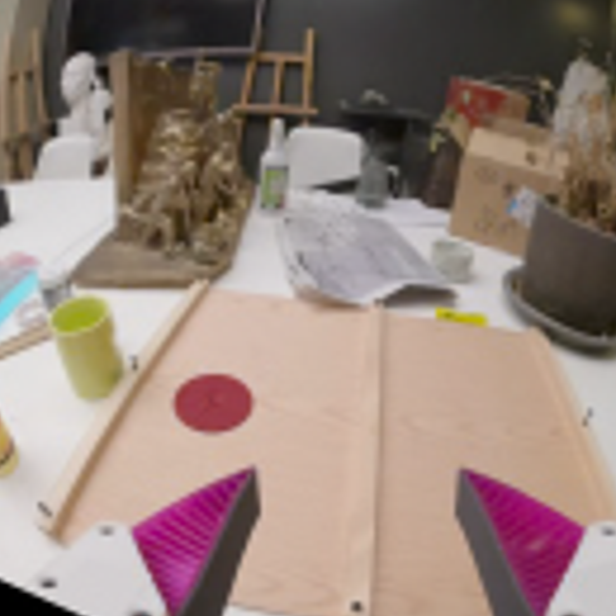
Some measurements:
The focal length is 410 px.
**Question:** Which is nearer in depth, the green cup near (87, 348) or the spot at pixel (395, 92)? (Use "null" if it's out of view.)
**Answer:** the green cup near (87, 348)

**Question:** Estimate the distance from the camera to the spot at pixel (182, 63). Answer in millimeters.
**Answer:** Estimated at 2170 mm.

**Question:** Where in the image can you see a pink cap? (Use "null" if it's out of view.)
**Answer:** null

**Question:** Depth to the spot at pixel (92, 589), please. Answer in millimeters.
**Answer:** 67 mm or so.

